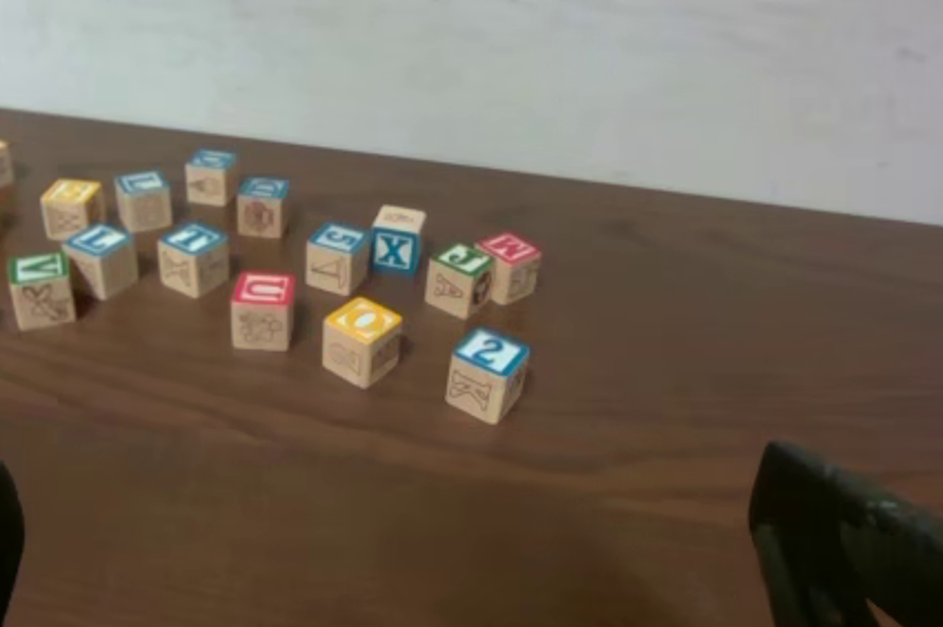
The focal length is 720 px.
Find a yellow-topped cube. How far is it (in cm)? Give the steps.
Pixel: (361, 325)
Edges: (358, 383), (365, 298)
Size in pixels = √((365 − 358)² + (383 − 298)²) = 85 px
Physical size ≈ 4.3 cm
Distance = focal length × physical size / size in pixels = 720 × 4.3 / 85 = 36.4 cm
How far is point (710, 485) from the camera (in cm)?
32.5
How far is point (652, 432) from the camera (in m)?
0.353
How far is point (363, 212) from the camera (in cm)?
53.5
